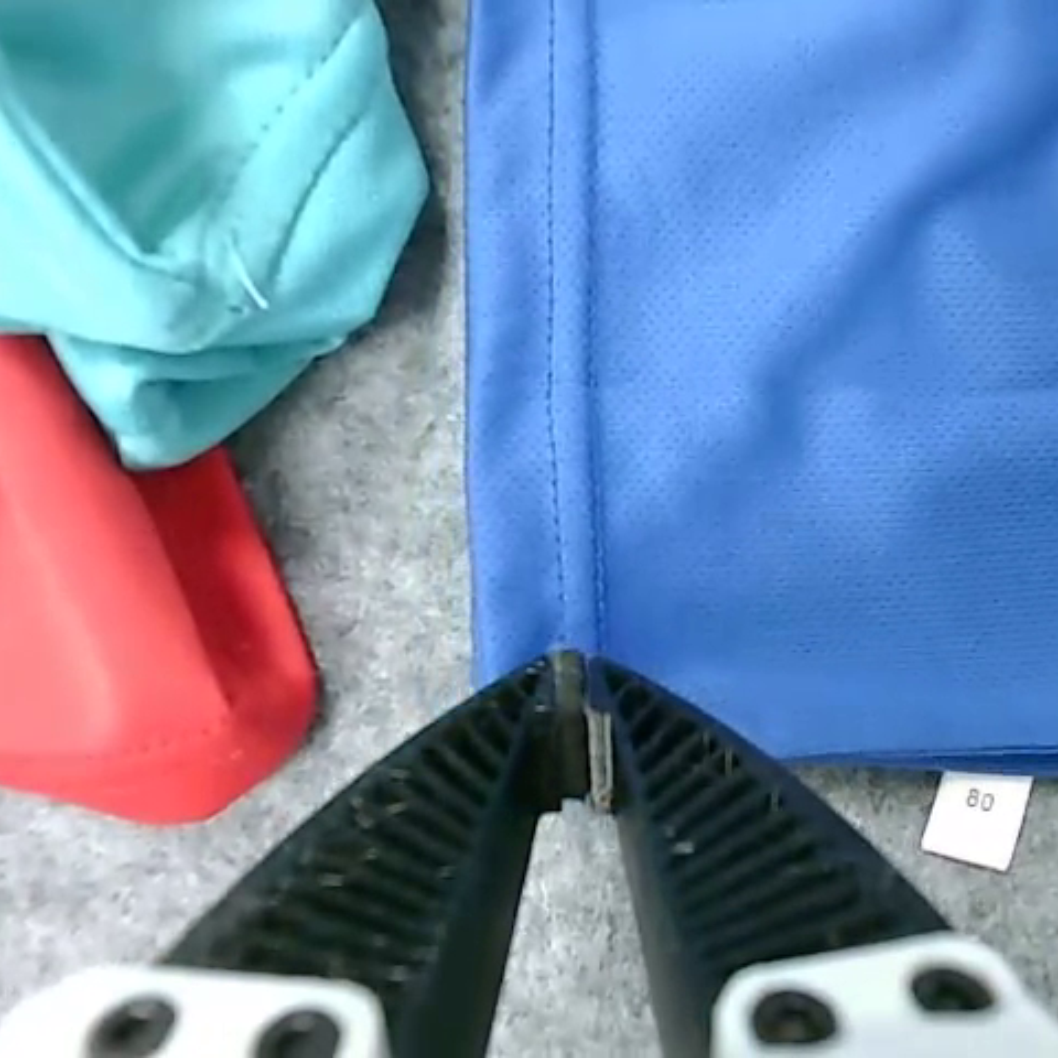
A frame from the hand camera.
The physical width of the small white tag @ (x=979, y=816) comes out to 1.4 cm.
Comparing the teal shirt @ (x=164, y=199) with the blue shirt @ (x=937, y=378), the nearer to the camera is the teal shirt.
From the viewpoint of this photo, the small white tag @ (x=979, y=816) is 15.2 cm away.
